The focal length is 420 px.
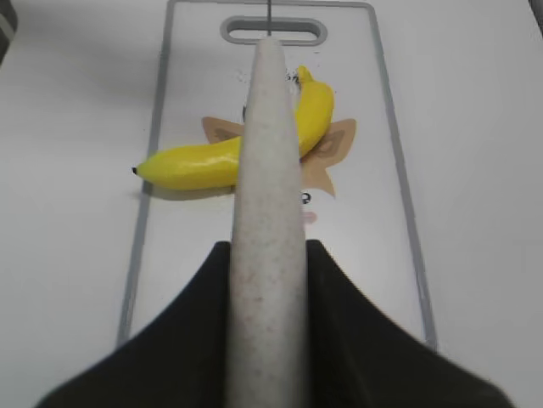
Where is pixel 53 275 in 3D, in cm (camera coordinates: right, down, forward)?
(-15.9, 6.3, 30.5)

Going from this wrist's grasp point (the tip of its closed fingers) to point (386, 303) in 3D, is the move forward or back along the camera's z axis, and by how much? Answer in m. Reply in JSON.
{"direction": "forward", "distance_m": 0.180}

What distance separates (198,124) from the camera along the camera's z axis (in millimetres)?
369

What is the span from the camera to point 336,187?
344 millimetres

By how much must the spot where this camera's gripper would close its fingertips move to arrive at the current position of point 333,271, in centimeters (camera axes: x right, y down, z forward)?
(1.5, -0.6, -2.3)

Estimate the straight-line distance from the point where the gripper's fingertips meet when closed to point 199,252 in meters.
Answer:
0.199

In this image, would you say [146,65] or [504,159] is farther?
[146,65]

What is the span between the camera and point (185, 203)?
13.02 inches

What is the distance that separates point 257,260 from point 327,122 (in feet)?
0.887

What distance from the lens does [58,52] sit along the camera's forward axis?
409 mm

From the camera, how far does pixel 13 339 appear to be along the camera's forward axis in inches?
11.13

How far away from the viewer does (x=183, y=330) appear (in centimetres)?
7.6

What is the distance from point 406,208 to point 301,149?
0.098 m

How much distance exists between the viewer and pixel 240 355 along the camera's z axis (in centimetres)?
8.8

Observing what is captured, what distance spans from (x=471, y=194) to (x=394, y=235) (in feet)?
0.269

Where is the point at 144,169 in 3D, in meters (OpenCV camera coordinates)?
(-0.096, -0.014, 0.313)

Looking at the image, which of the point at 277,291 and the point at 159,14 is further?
the point at 159,14

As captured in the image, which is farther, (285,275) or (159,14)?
(159,14)

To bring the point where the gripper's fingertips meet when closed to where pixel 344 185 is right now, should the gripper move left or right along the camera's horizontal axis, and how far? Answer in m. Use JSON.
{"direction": "right", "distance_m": 0.061}

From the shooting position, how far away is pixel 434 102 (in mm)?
396

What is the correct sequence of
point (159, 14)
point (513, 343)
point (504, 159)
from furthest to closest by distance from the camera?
point (159, 14)
point (504, 159)
point (513, 343)

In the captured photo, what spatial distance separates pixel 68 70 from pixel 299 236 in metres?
0.380

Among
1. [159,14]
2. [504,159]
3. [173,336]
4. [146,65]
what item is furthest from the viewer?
[159,14]

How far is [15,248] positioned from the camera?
0.313 meters

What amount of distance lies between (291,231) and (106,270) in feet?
0.821

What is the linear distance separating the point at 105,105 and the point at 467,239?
0.330 m

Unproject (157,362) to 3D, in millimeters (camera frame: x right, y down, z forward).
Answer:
(-18, 27, 66)
